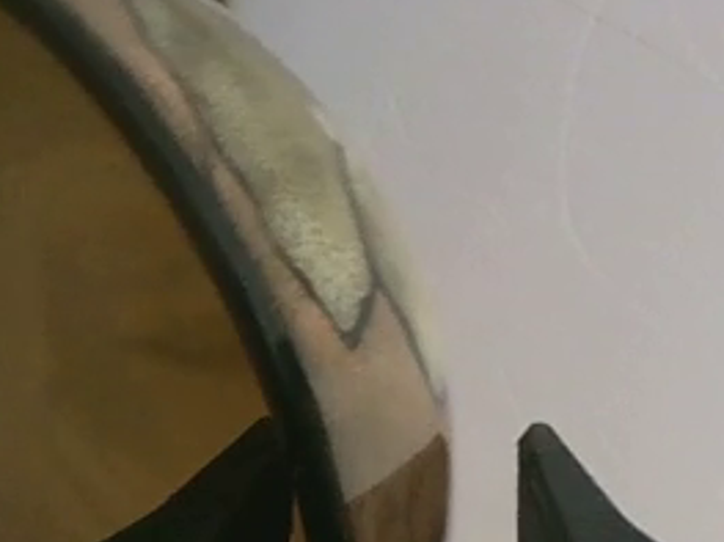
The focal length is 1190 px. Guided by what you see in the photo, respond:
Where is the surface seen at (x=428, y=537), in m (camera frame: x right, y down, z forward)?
(0.008, 0.030, 0.134)

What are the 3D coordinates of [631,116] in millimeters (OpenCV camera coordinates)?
(128, -73, 555)

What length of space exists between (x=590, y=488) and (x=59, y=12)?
0.07 m

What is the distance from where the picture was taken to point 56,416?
18.8 centimetres

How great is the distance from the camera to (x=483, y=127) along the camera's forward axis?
1.861 ft

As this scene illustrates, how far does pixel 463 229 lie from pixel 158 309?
410 millimetres

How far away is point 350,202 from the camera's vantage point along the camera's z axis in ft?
0.44

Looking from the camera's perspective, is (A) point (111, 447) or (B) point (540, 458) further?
(A) point (111, 447)

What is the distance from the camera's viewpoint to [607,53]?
1.810 ft

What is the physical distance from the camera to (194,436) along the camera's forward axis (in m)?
0.18

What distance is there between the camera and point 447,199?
575mm

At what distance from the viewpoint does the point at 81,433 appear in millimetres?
187

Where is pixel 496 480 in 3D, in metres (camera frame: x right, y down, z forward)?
(0.069, 0.106, 0.596)

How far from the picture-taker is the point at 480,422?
592 mm

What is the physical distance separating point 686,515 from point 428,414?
0.49 metres

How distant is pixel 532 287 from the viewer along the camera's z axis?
0.58 meters

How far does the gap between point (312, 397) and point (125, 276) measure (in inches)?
2.94
